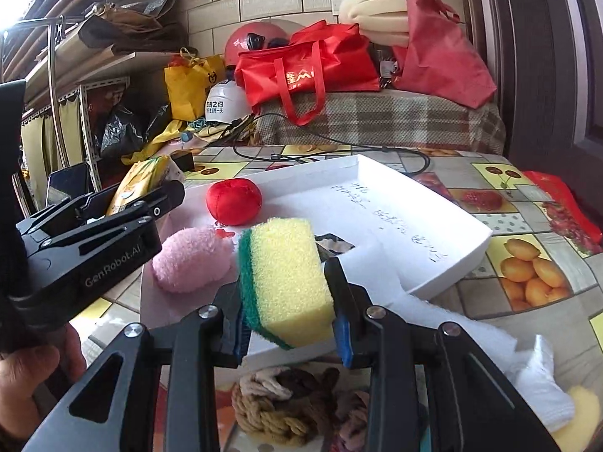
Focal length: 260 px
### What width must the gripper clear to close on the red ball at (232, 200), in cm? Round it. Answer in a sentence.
Edge to edge, the red ball at (232, 200) spans 7 centimetres.

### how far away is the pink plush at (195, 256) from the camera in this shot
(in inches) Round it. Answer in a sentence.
The pink plush at (195, 256) is at a depth of 8 inches.

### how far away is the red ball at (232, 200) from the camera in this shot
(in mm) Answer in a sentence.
The camera is separated from the red ball at (232, 200) by 282 millimetres.

